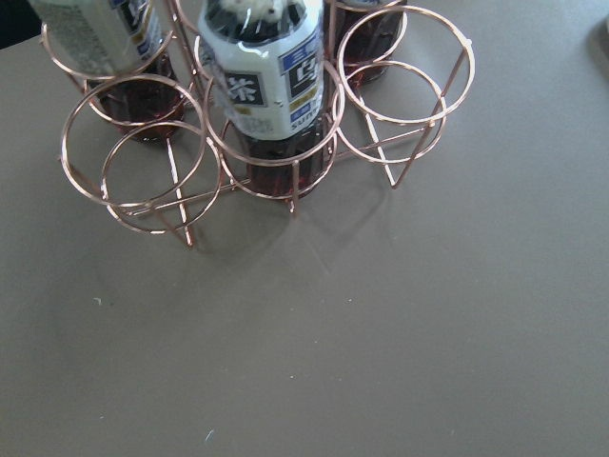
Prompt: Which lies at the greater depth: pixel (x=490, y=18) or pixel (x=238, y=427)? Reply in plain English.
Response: Of pixel (x=490, y=18) and pixel (x=238, y=427), the one with the larger depth is pixel (x=490, y=18).

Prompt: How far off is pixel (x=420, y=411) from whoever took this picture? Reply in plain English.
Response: From where the picture was taken, pixel (x=420, y=411) is about 333 mm away.

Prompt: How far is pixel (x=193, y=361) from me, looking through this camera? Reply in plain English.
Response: Seen from the camera, pixel (x=193, y=361) lies at a depth of 342 mm.

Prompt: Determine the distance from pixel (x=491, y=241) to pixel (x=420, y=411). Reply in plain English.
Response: The real-world distance between pixel (x=491, y=241) and pixel (x=420, y=411) is approximately 148 mm.

